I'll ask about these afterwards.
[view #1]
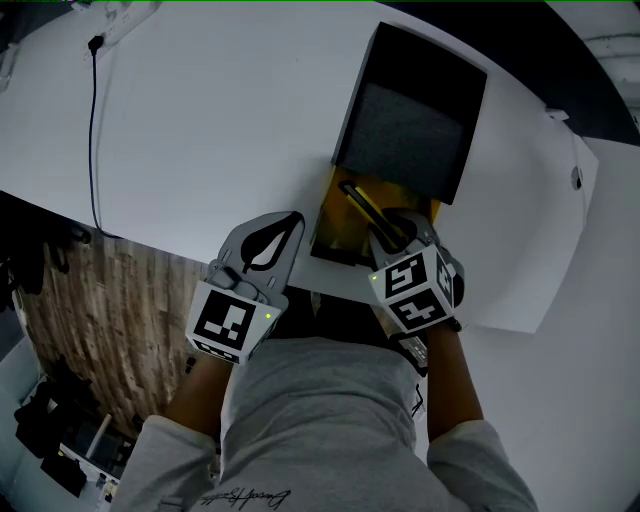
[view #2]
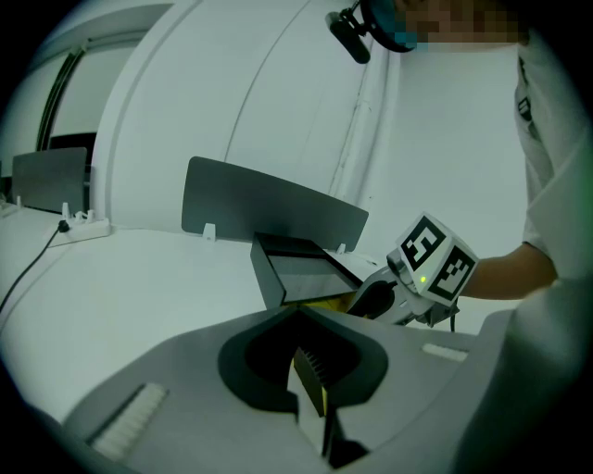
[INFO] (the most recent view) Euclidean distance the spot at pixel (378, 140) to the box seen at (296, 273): 0.894 metres
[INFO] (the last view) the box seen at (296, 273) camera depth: 0.283 metres
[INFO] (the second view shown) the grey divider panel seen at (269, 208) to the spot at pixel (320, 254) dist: 0.232 metres
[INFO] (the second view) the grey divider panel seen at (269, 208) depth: 0.472 metres
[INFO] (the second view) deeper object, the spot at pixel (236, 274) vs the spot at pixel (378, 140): The spot at pixel (378, 140)
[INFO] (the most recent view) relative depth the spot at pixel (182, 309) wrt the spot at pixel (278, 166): -0.376 metres
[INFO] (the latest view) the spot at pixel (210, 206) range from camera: 0.388 metres
